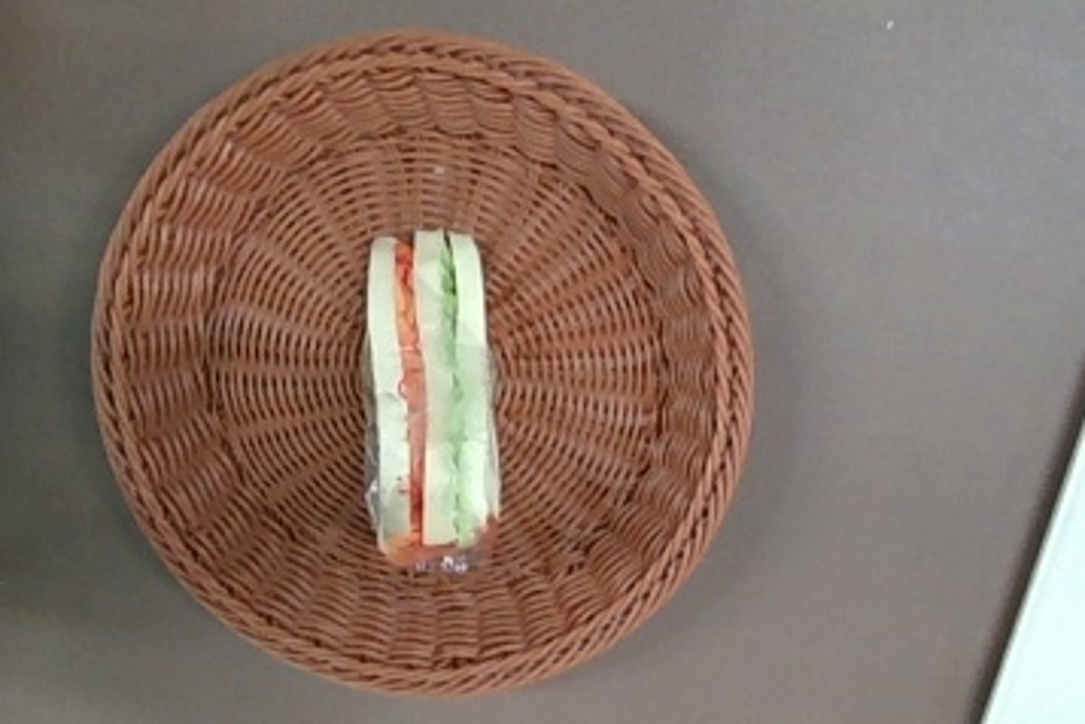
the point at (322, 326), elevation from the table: 1.5 cm
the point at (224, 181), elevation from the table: 3.5 cm
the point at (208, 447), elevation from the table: 2.2 cm
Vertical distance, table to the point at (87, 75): 0.0 cm
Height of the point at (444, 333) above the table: 6.8 cm
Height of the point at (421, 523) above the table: 12.1 cm
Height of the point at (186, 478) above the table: 3.6 cm
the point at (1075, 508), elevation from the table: 0.0 cm
